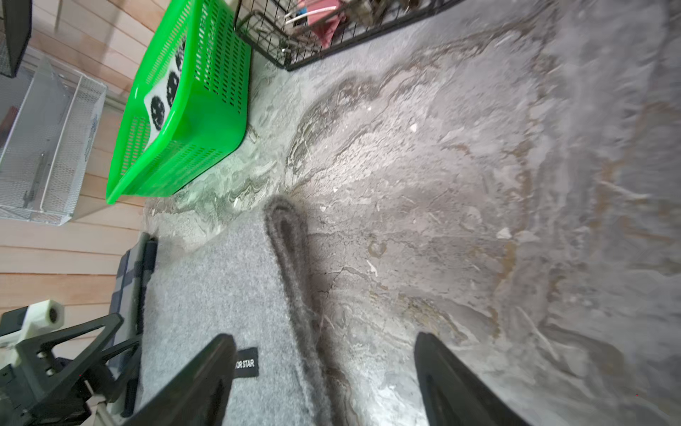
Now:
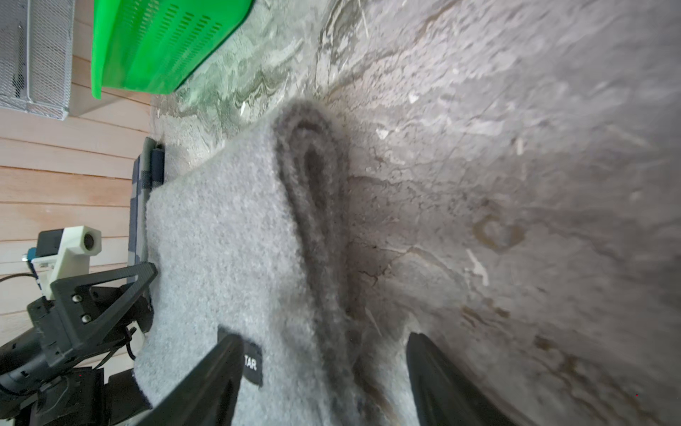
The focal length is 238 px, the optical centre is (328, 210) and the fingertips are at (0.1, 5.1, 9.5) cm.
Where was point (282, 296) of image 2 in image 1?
[270, 303]
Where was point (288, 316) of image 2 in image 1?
[274, 314]
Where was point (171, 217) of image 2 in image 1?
[178, 286]
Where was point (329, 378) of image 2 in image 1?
[301, 348]
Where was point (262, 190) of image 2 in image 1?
[257, 242]
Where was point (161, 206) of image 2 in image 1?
[166, 281]
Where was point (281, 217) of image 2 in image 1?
[268, 255]
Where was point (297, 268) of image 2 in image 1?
[278, 281]
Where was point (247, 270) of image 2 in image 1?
[245, 301]
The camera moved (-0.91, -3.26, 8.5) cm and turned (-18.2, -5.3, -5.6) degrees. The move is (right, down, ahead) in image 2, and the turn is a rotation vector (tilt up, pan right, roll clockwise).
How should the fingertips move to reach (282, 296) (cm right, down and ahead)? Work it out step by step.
In image 1: (270, 303)
Lens distortion: small
Without the rotation = (270, 303) rotated by (18.2, 5.3, 5.6) degrees = (291, 218)
Disparity in y = 218 - 296 = -78 px
Pixels from centre = 218 - 210 = 8 px
Depth = (focal length * move down - pixels from centre * move ahead) / disparity = (238 * (-3.26) - 8 * 8.5) / (-78) = (-775.88 - 68) / (-78) = -843.88 / (-78) = 10.8 cm
Right of the camera: about -2.1 cm
Down from the camera: about 3.6 cm
From the fingertips = (right, down, depth) - fingertips = (-2.1, 3.6, 10.8) - (0.1, 5.1, 9.5) = (-2.2, -1.5, 1.3) cm
Would the fingertips close on that exact spot? no
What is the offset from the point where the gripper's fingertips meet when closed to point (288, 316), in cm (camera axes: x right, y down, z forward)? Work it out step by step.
In image 1: (274, 314)
Lens distortion: small
Without the rotation = (274, 314) rotated by (18.2, 5.3, 5.6) degrees = (295, 228)
Disparity in y = 228 - 316 = -88 px
Pixels from centre = 228 - 210 = 18 px
Depth = (focal length * move down - pixels from centre * move ahead) / disparity = (238 * (-3.26) - 18 * 8.5) / (-88) = (-775.88 - 153) / (-88) = -928.88 / (-88) = 10.6 cm
Right of the camera: about -1.8 cm
Down from the camera: about 4.4 cm
From the fingertips = (right, down, depth) - fingertips = (-1.8, 4.4, 10.6) - (0.1, 5.1, 9.5) = (-1.9, -0.7, 1.1) cm
Would the fingertips close on that exact spot? maybe
